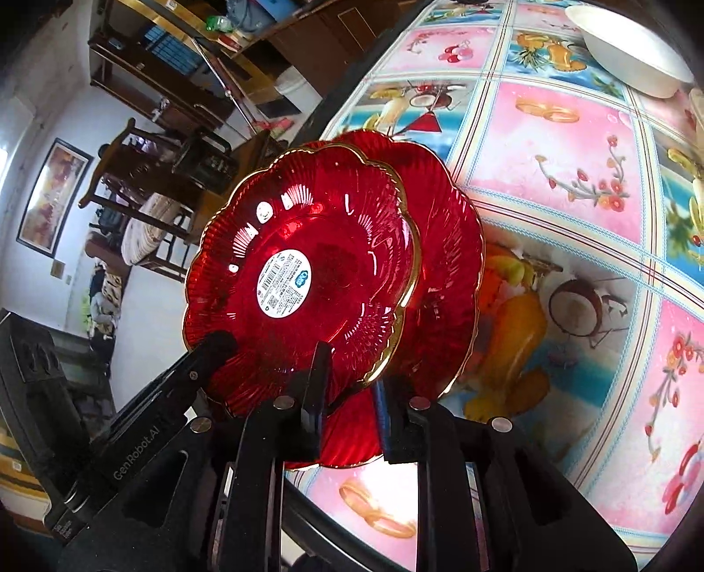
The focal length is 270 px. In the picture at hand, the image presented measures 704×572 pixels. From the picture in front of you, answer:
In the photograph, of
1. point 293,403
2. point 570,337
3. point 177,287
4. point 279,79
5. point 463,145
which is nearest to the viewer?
point 293,403

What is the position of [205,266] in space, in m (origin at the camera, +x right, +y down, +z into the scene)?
(-0.103, -0.015, 0.176)

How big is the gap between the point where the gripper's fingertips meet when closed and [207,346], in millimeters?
82

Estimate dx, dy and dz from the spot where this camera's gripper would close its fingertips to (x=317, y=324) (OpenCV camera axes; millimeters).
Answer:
(-18, -17, 13)

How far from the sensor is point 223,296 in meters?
0.179

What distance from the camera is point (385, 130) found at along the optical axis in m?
0.203

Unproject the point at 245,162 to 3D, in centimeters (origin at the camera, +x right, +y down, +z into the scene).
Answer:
(-38.3, -46.5, 87.6)

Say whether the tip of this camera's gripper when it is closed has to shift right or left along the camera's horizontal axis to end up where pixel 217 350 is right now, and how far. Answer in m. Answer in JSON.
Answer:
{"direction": "left", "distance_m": 0.077}

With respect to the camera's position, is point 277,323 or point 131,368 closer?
point 277,323

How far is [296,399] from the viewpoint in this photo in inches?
3.21

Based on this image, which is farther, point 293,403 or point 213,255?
point 213,255

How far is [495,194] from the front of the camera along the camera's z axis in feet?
0.463

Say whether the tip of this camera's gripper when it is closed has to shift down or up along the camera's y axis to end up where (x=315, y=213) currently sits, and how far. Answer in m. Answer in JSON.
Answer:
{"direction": "up", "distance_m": 0.082}

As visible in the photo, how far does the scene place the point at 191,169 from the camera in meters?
0.770

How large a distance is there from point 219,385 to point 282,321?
0.061m

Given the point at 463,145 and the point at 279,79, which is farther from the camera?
the point at 279,79

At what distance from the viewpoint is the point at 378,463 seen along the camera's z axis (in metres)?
0.127

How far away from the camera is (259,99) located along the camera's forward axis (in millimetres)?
1681

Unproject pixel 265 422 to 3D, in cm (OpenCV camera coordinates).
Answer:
(-2.4, 3.9, 7.0)

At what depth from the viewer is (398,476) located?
0.391ft

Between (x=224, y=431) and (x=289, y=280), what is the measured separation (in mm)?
103

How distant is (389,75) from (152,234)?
1.349 meters

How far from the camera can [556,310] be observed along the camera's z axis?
0.108 meters

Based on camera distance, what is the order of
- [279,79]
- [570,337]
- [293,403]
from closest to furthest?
[293,403] → [570,337] → [279,79]

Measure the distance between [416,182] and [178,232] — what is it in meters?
1.112

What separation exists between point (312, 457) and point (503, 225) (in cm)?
14.7

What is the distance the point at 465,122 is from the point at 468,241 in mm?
128
